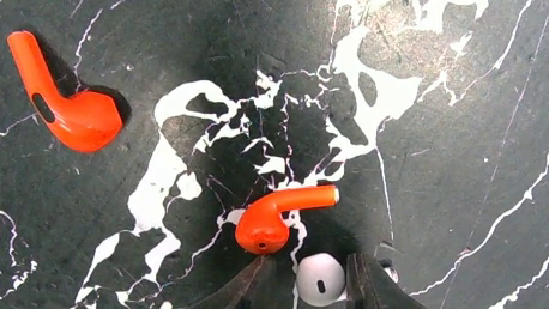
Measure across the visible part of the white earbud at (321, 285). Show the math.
Real size ≈ 1.7 cm
Opposite edges: (321, 253), (321, 306)
Size in pixels = 306 − 253 = 53 px
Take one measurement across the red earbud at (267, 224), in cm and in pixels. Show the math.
Real size ≈ 2.8 cm
Opposite edges: (242, 246), (313, 187)
Size in pixels = √((313 − 242)² + (246 − 187)²) = 92 px
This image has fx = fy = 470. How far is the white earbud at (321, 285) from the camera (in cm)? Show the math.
Distance = focal length × real size ÷ size in pixels = 470 × 1.7 ÷ 53 = 15.1 cm
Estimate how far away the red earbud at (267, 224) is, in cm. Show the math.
Distance = focal length × real size ÷ size in pixels = 470 × 2.8 ÷ 92 = 14.3 cm
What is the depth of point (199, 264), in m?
0.149
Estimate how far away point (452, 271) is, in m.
0.163
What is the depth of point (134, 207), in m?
0.139
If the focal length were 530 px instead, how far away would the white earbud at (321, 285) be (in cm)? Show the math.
Distance = focal length × real size ÷ size in pixels = 530 × 1.7 ÷ 53 = 17.0 cm
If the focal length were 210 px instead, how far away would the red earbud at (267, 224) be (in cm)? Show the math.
Distance = focal length × real size ÷ size in pixels = 210 × 2.8 ÷ 92 = 6.4 cm
